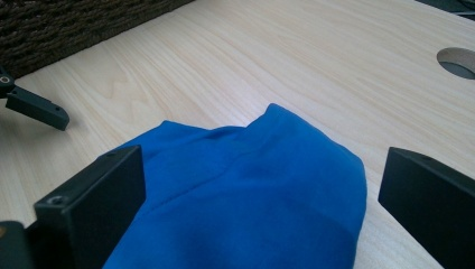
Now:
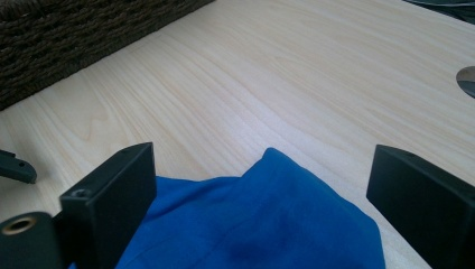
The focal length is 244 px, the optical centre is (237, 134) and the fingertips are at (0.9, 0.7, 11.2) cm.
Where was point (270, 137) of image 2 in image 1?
[272, 98]
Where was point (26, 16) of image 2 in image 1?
out of view
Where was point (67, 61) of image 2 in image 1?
[91, 31]
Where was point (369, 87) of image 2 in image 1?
[360, 62]
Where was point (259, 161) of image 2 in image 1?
[262, 116]
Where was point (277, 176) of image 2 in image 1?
[278, 128]
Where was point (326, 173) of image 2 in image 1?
[321, 126]
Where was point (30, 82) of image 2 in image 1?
[58, 48]
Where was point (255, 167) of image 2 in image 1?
[259, 120]
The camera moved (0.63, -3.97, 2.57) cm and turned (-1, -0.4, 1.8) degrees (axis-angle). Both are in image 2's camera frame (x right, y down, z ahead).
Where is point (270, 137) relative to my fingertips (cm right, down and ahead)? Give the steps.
In image 1: (272, 98)
Lens distortion: small
Corrected for the turn = (272, 98) rotated by (1, 0.4, -1.8) degrees = (273, 92)
Parallax in y = 92 - 137 = -45 px
Pixels from centre = 92 - 134 = -42 px
Depth = (focal length * move down - pixels from centre * move ahead) / parallax = (244 * (-3.97) - (-42) * 2.57) / (-45) = (-968.68 - (-107.94)) / (-45) = -860.74 / (-45) = 19.1 cm
Right of the camera = (x - centre x) * depth / focal length = (270 - 237) * 19.1 / 244 = 2.6 cm
Down from the camera = (y - centre y) * depth / focal length = (137 - 134) * 19.1 / 244 = 0.2 cm
From the fingertips = (right, down, depth) - fingertips = (2.6, 0.2, 19.1) - (0.9, 0.7, 11.2) = (1.7, -0.5, 7.9) cm
Between the fingers? no
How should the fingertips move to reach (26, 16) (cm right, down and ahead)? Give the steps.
In image 1: out of view, so can't triangulate
Depth by eye ≈ 19.7 cm
Right of the camera = (x - centre x) * depth / focal length = (26 - 237) * 19.7 / 244 = -17.0 cm
Down from the camera = (y - centre y) * depth / focal length = (16 - 134) * 19.7 / 244 = -9.5 cm
From the fingertips = (right, down, depth) - fingertips = (-17.0, -9.5, 19.7) - (0.9, 0.7, 11.2) = (-17.9, -10.2, 8.5) cm
Between the fingers? no
